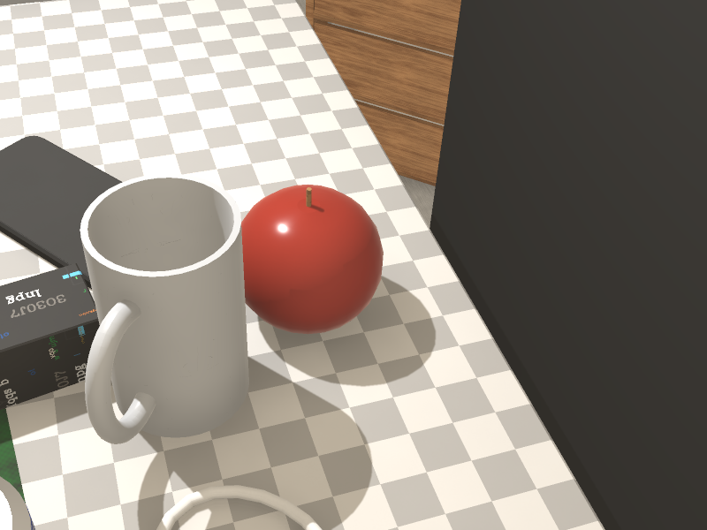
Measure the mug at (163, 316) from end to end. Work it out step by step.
True size ≈ 12.3 cm
Edges: (156, 174), (169, 437)
Apparent size = √((169 − 156)² + (437 − 174)²) = 263 px
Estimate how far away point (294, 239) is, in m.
0.43
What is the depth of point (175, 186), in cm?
40.2
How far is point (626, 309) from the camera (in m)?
0.69
